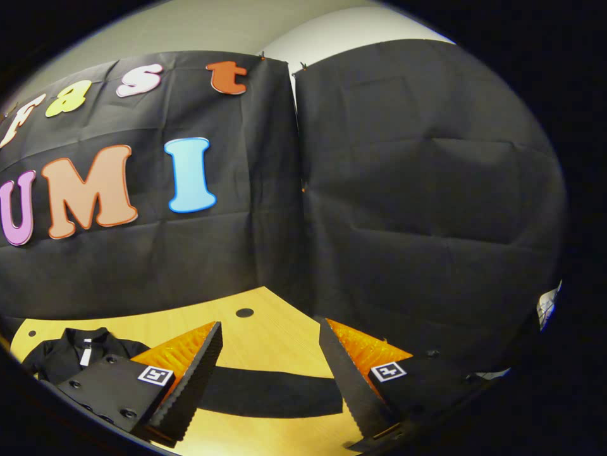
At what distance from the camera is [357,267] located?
0.792 m

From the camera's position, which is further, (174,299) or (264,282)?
(264,282)

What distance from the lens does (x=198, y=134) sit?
61.7 centimetres

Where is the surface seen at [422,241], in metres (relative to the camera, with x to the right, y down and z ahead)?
(0.401, 0.039, 0.618)

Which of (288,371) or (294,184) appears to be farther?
(294,184)

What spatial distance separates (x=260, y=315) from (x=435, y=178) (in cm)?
71.3

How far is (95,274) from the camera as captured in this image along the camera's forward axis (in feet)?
1.298

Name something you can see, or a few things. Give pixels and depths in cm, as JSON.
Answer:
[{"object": "wall cloth", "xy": [420, 208], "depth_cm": 61.3}]

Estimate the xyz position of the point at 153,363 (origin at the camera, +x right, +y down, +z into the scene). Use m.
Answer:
(-0.067, 0.072, 0.058)

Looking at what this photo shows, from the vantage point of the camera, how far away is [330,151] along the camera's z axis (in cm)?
82.0

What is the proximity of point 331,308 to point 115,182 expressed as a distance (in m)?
1.032

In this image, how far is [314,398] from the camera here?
0.218 m

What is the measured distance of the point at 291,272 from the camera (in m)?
0.879

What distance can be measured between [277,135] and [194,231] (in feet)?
1.887

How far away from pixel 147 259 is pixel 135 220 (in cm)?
15.3

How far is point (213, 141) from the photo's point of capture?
655 millimetres

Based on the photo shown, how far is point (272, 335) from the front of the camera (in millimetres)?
411
